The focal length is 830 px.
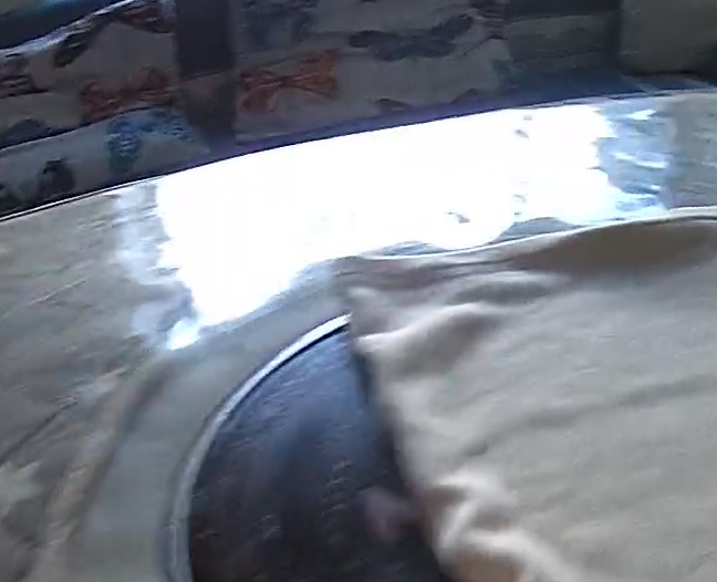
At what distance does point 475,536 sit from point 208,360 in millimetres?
154

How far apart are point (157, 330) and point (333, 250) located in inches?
3.62

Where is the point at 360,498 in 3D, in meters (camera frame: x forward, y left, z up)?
(0.245, 0.000, -0.062)

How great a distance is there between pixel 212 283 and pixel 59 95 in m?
1.41

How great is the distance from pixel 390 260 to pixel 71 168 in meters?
1.31

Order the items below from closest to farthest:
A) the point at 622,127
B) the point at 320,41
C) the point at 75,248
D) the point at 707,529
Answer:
the point at 707,529
the point at 75,248
the point at 622,127
the point at 320,41

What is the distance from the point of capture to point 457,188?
1.434 feet

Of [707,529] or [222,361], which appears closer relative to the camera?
[707,529]

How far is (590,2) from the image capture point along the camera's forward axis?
1863 mm

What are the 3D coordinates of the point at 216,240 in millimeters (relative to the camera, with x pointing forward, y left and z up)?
(421, 73, 27)

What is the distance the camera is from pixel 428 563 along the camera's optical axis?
217 millimetres

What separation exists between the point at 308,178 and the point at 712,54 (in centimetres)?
158.8

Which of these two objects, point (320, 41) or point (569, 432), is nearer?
point (569, 432)

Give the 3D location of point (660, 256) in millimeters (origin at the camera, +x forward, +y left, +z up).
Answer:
(342, -129, 18)

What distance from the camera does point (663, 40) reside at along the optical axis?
1.77 m

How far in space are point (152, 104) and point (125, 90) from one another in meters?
0.07

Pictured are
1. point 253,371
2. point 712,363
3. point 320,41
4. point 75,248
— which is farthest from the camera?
point 320,41

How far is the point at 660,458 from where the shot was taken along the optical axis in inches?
9.21

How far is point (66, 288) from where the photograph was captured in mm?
403

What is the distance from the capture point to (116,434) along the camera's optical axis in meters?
0.29

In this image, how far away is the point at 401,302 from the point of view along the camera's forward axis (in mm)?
326

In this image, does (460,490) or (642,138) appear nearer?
(460,490)

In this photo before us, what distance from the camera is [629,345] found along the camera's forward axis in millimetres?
289
